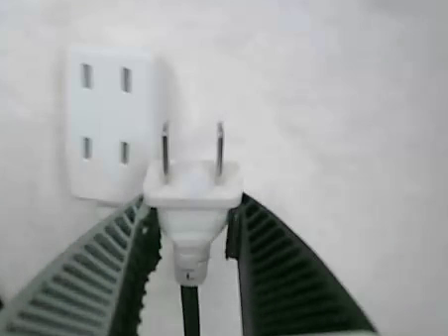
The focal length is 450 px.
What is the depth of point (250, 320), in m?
0.089
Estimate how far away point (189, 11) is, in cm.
14.1
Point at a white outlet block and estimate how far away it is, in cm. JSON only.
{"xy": [111, 121], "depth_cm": 15.6}
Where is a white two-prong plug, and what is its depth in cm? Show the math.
Location: (190, 186)
Opposite edges: (149, 205), (238, 204)
Size in pixels = √((238 − 149)² + (205 − 204)²) = 89 px
Physical size ≈ 2.4 cm
Distance from the camera = focal length × physical size ÷ size in pixels = 450 × 2.4 ÷ 89 = 12.1 cm
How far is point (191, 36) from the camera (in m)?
0.144
